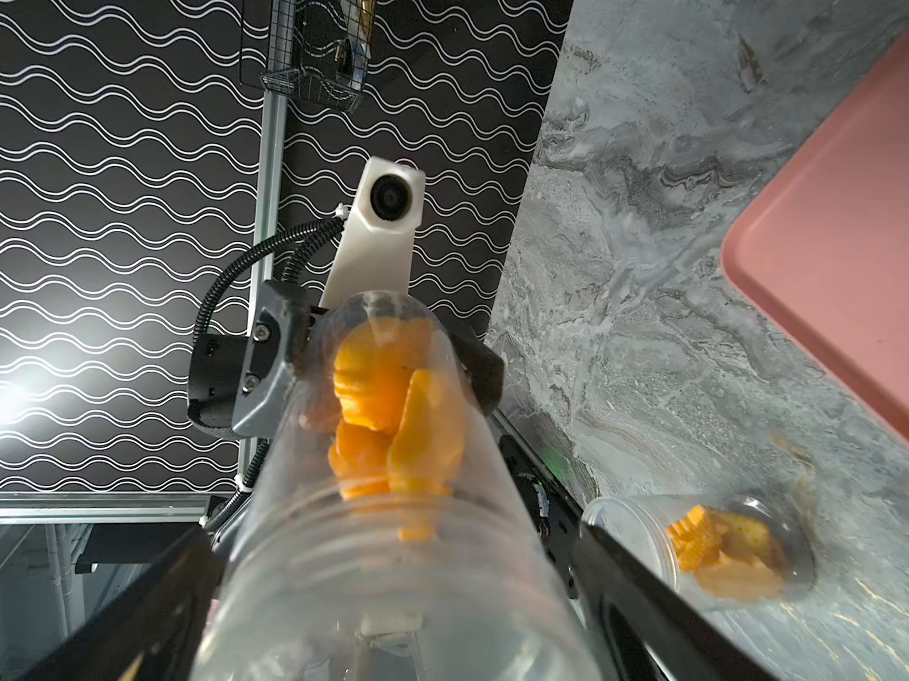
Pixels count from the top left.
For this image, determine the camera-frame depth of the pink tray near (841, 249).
0.241 meters
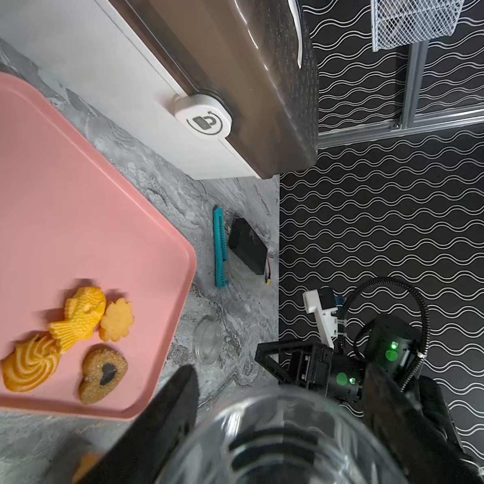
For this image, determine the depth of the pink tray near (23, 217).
0.233 meters
